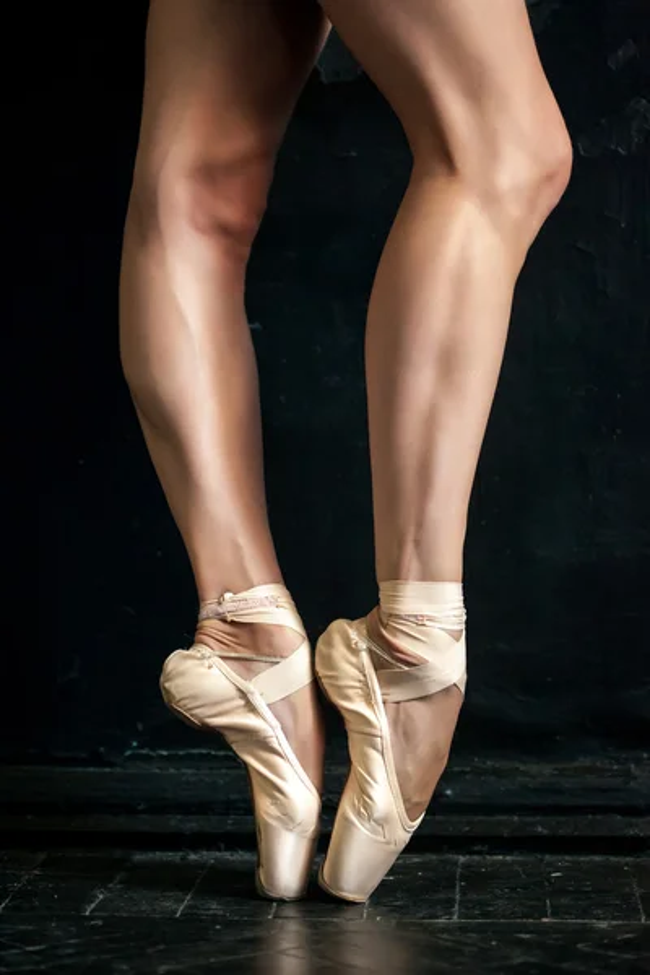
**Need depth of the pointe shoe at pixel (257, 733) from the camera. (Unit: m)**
1.81 metres

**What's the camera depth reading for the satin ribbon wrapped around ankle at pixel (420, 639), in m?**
1.75 metres

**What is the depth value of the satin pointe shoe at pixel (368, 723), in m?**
1.78 metres

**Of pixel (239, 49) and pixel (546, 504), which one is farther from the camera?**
Pixel (546, 504)

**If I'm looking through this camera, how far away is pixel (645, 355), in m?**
2.13 metres

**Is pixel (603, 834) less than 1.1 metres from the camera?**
Nope

